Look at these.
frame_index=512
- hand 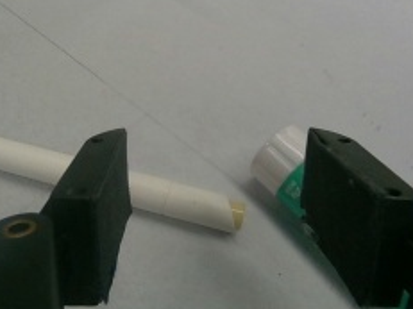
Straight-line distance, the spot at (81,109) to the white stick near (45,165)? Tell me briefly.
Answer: ~3.9 cm
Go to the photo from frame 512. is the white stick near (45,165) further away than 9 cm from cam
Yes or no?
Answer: yes
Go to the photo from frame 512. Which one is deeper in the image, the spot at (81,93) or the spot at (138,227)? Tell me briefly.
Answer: It would be the spot at (81,93).
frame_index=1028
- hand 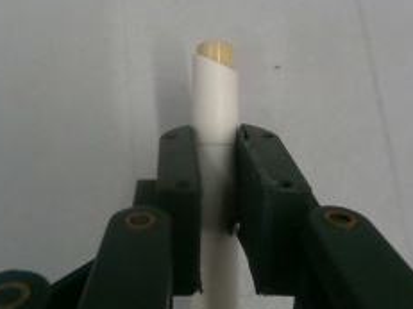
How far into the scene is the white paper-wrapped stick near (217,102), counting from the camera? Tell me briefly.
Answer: Its depth is about 9.3 cm.
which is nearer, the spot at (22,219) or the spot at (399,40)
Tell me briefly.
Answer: The closer one is the spot at (22,219).
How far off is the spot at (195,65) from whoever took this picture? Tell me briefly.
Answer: I'd estimate 9.4 cm.
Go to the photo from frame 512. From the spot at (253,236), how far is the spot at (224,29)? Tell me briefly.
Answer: Roughly 12.3 cm.
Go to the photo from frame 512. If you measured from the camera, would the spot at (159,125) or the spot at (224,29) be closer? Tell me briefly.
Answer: The spot at (159,125), by the look of it.
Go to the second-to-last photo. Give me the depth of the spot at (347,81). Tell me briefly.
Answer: 20.4 cm.
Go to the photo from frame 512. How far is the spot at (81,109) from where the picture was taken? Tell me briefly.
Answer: 17.4 cm from the camera.
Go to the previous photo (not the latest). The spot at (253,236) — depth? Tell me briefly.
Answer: It's 14.9 cm away.
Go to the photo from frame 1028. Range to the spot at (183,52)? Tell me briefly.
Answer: Its depth is about 14.3 cm.
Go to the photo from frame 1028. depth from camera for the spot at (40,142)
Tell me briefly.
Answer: That's 13.2 cm.
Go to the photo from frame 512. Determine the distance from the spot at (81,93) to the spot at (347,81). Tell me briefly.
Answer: About 13.5 cm.
